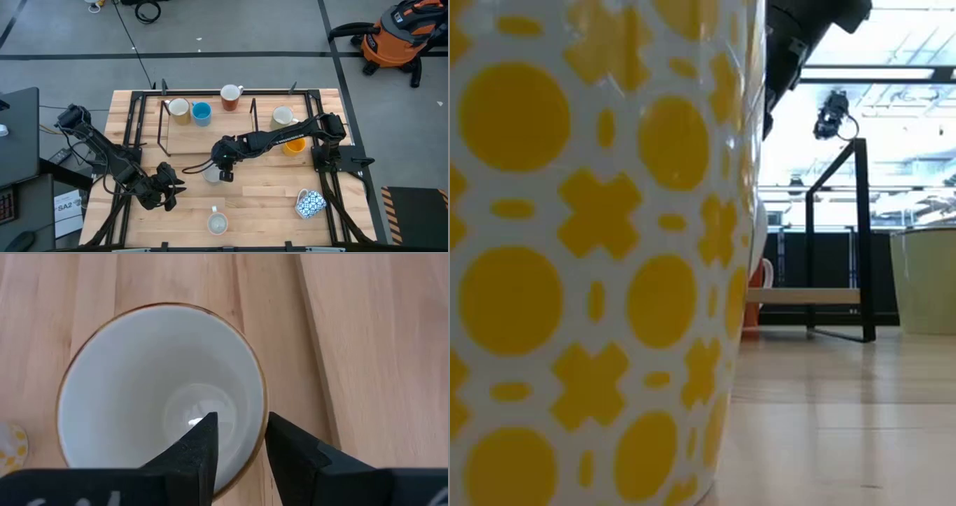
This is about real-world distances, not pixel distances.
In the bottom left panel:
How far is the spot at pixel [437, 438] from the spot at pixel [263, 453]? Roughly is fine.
~13 cm.
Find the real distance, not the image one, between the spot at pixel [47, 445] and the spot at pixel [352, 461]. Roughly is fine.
~27 cm.
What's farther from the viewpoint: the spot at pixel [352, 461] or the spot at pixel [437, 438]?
The spot at pixel [437, 438].
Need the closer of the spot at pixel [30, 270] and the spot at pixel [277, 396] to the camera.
The spot at pixel [277, 396].
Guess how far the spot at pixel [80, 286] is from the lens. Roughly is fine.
~26 cm.
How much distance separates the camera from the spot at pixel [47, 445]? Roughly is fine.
~22 cm.
